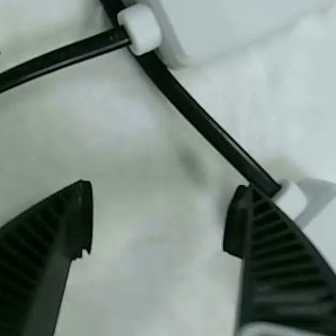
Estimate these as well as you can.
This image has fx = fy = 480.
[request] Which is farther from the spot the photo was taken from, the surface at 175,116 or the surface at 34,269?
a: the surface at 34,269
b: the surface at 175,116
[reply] b
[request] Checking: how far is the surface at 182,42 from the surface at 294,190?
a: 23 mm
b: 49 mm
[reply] b
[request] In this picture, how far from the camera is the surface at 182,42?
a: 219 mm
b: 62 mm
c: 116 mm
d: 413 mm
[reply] c
